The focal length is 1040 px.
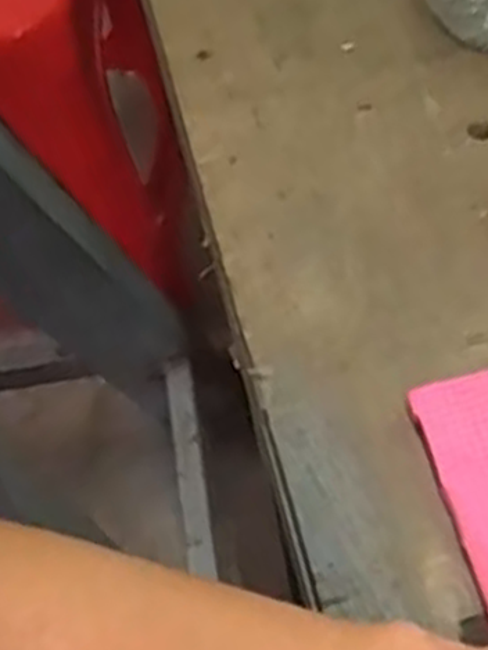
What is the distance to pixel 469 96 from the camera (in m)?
0.510

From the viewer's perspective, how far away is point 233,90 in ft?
1.741

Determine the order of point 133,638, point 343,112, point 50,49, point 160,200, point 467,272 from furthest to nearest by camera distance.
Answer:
point 160,200
point 50,49
point 343,112
point 467,272
point 133,638

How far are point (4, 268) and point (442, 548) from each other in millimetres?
581

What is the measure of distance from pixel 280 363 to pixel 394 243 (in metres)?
0.079

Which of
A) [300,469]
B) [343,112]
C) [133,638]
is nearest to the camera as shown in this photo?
[133,638]

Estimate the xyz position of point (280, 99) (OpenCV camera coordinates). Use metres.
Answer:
(0.019, -0.112, 0.523)

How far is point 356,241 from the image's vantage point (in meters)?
0.471

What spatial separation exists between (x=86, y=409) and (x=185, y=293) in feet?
0.615

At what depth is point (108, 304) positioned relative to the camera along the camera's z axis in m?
0.965

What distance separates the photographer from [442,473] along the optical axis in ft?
1.303

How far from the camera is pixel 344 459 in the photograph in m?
0.419

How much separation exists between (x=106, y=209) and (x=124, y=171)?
5.7 centimetres

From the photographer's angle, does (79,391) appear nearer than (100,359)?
No

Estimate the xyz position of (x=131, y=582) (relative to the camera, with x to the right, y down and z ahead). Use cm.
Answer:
(-3.6, 8.2, 33.0)

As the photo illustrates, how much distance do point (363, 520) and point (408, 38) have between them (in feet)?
0.858

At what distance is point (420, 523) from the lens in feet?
1.304

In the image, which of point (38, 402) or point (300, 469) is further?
point (38, 402)

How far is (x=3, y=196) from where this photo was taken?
2.607 feet

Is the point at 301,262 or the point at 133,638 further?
the point at 301,262

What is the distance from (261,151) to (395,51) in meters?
0.091

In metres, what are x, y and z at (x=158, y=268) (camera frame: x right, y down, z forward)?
(-0.100, -0.067, 1.251)

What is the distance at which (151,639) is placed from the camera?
1.044ft
